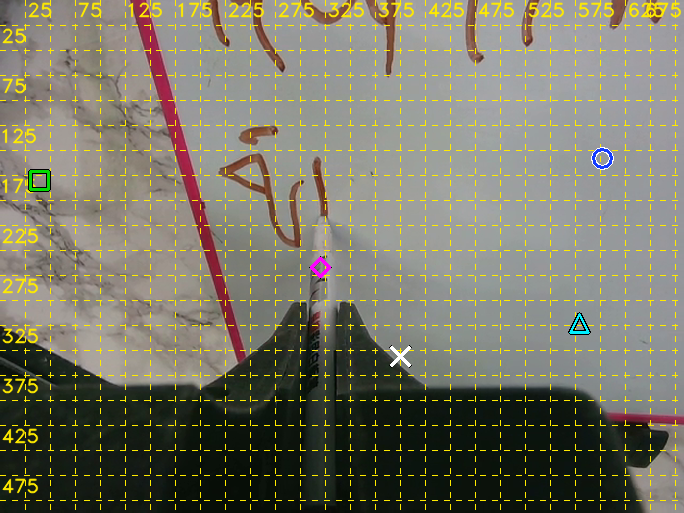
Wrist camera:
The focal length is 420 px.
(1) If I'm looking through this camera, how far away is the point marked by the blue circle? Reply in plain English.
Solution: The point marked by the blue circle appears at a camera distance of 0.163m.
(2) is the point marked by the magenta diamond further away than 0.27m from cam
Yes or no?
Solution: no
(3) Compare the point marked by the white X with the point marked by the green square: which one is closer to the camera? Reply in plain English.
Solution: Of the point marked by the white X and the point marked by the green square, the shallower in depth is the point marked by the white X.
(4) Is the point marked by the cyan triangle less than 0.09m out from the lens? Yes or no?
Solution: no
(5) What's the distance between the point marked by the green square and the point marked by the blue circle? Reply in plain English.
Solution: As the crow flies, the point marked by the green square to the point marked by the blue circle is 0.382m.
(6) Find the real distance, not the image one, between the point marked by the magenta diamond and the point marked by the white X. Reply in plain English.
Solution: distance from the point marked by the magenta diamond to the point marked by the white X is roughly 0.095m
